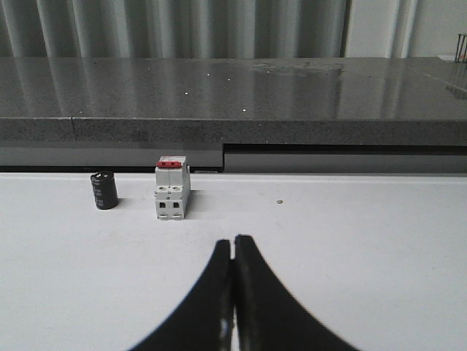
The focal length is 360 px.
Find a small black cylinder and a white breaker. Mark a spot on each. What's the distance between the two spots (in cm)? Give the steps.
Small black cylinder: at (103, 182), depth ≈ 47.9 cm
White breaker: at (172, 172), depth ≈ 45.6 cm
Difference in the image plane ≈ 9.6 cm
Depth difference = 47.9 - 45.6 = 2.3 cm
Straight-line distance = sqrt(difference in the image plane^2 + depth difference^2) = sqrt(9.6^2 + 2.3^2) = 9.9 cm
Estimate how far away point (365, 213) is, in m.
0.485
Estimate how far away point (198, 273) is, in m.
0.385
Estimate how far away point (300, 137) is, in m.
0.546
